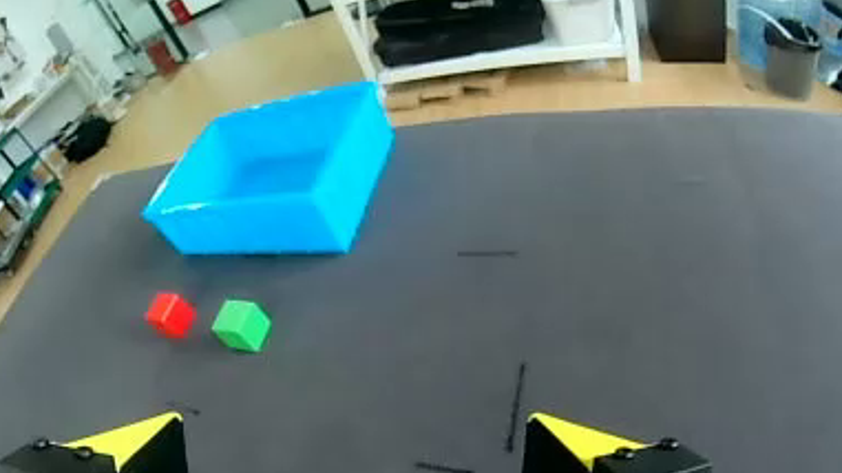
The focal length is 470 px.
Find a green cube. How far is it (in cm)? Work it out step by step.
Pixel: (241, 323)
Endpoints: (217, 312), (267, 337)
Apparent size = sqrt((267 - 217)^2 + (337 - 312)^2) = 56 px
Actual size: about 4.6 cm
Depth = focal length * actual size / apparent size = 470 * 4.6 / 56 = 38.6 cm
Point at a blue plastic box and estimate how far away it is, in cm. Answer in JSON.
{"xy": [270, 169], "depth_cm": 54.5}
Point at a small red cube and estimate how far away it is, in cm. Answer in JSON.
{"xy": [171, 314], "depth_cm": 40.5}
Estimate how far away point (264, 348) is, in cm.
37.1
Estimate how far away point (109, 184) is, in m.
0.766
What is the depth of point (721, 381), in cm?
21.3
